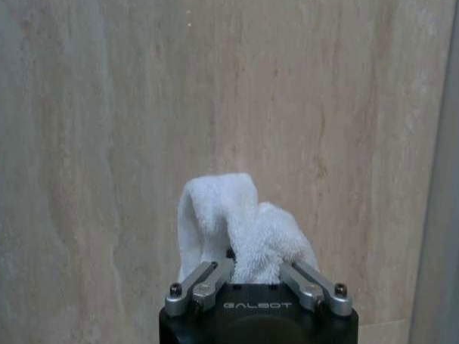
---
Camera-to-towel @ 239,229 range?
17.7 cm
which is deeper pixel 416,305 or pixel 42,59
Pixel 416,305
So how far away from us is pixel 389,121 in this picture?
26.4 cm
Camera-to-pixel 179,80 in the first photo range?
24.0 cm
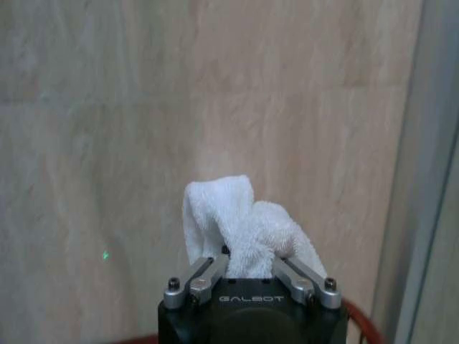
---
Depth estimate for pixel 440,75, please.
23.6 cm
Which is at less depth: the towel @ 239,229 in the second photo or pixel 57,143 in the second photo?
The towel @ 239,229 in the second photo
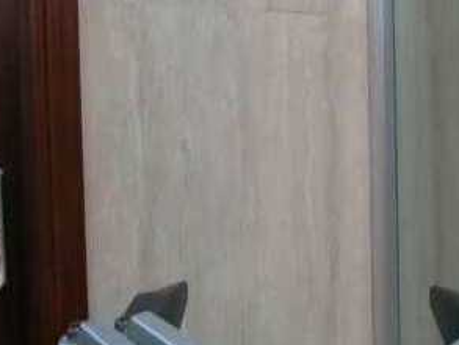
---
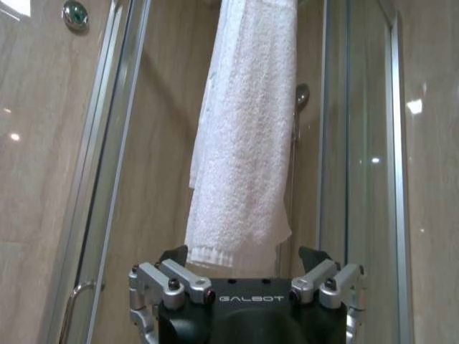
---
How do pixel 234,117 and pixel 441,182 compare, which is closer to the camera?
Pixel 234,117
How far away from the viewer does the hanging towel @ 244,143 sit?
33.9 cm
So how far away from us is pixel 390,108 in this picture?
87.7 cm
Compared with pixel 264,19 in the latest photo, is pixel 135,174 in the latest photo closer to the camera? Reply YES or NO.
NO
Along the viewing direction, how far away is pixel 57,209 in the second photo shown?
23.8 cm
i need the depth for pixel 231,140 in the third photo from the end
24.8 cm
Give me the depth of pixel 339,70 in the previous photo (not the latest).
91.1 cm
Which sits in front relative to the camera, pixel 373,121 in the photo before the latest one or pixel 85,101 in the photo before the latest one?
Pixel 85,101 in the photo before the latest one
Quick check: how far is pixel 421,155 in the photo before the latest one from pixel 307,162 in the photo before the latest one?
21.5 cm
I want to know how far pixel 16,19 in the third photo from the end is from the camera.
19.7 cm
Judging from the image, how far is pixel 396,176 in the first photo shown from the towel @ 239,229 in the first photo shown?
21.1 cm
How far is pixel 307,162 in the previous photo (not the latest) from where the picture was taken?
90.0 cm
